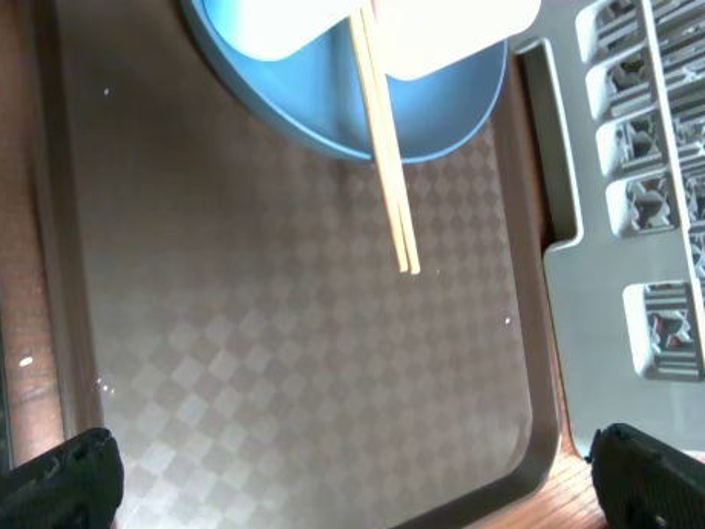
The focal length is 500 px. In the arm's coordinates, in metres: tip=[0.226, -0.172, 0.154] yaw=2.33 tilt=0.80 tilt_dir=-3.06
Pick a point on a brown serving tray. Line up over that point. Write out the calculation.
Brown serving tray: at (316, 388)
Spot straight below the gripper: (163, 387)
Gap right in the image ≈ 0.079 m
Gap up in the image ≈ -0.004 m
Image right, in the arm's axes = (cos(yaw), sin(yaw)) = (cos(2.33), sin(2.33)) = (-0.688, 0.725)
Image up, in the arm's axes = (-sin(yaw), cos(yaw)) = (-0.725, -0.688)
Move = gap right × image right + gap up × image up = 0.079 × (-0.688, 0.725) + (-0.004) × (-0.725, -0.688) = (-0.051, 0.060) m
Goal = tip + move = (0.226, -0.172) + (-0.051, 0.060) = (0.175, -0.112) m
Distance to move = √((-0.051)² + 0.060²) = 0.079 m
Lined up to begin with (within 0.02 m)? 0.079 ≥ 0.02, so no
